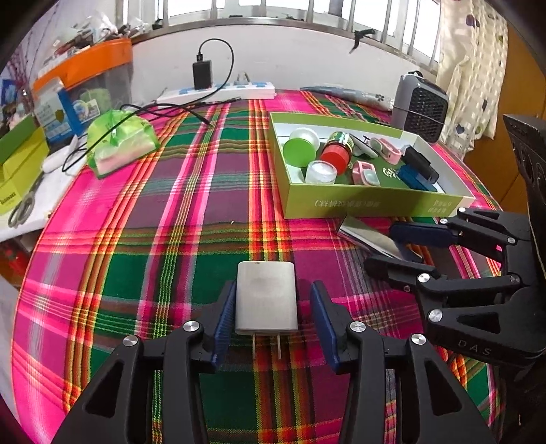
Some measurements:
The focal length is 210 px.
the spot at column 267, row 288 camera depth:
10.8 cm
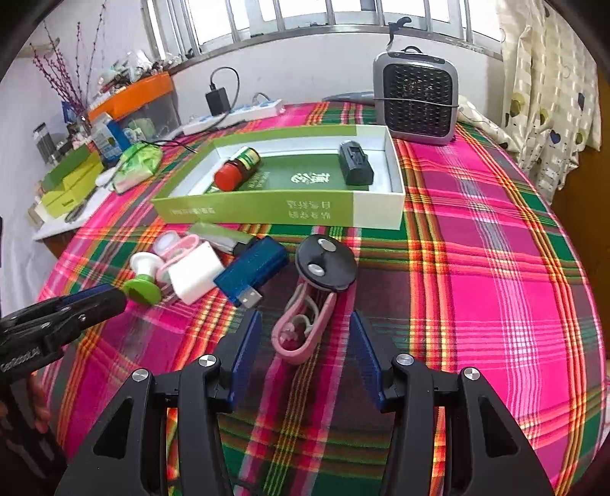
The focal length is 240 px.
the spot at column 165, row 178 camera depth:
32.0 cm
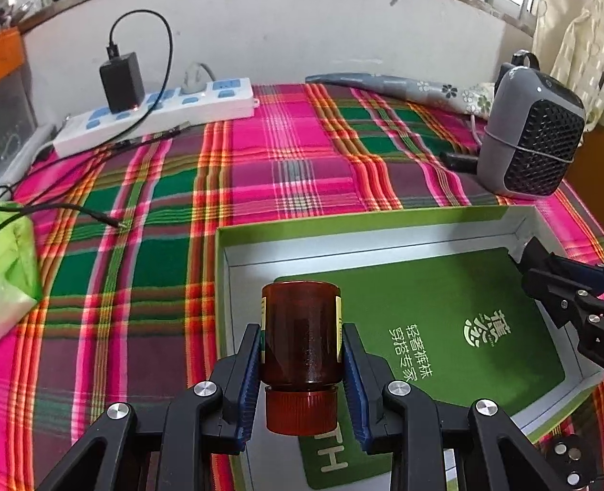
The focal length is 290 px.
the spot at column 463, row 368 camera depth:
13.8 cm
